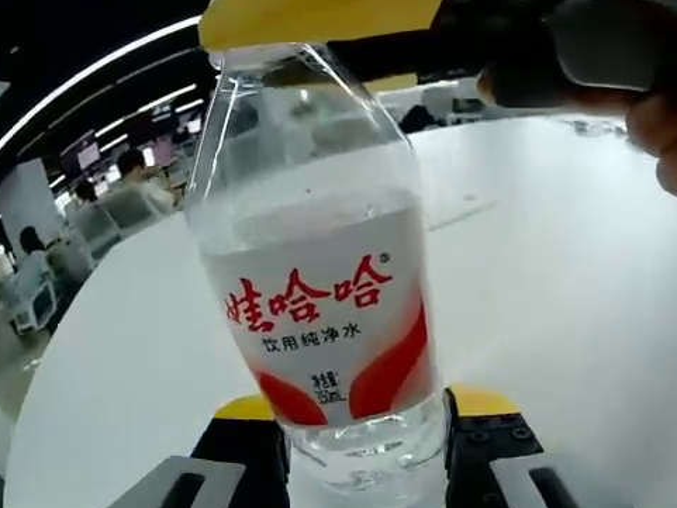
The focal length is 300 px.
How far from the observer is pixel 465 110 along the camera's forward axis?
7.043 ft

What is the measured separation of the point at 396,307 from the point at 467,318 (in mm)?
152

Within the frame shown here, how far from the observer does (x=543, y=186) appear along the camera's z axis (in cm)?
35.4

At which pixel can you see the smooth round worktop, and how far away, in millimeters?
(555, 284), 189 millimeters

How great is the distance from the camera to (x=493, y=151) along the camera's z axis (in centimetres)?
56.0

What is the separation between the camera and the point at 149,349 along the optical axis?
0.245m

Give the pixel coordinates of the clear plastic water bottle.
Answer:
[314,299]

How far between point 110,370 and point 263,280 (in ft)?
0.999

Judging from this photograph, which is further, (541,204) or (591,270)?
(541,204)

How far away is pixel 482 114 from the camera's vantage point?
1.855 metres

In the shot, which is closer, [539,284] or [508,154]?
[539,284]

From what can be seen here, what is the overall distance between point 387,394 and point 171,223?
0.767 metres

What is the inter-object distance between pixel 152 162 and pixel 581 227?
10.898ft

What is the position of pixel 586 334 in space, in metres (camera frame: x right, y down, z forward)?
(0.162, 0.052, 0.141)

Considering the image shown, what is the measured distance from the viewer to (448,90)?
2.314 m

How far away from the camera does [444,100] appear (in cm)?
234.4

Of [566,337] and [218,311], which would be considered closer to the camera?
[566,337]

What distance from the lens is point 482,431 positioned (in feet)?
0.226

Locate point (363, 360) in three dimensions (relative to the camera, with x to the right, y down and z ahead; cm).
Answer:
(0.6, 2.4, 6.5)
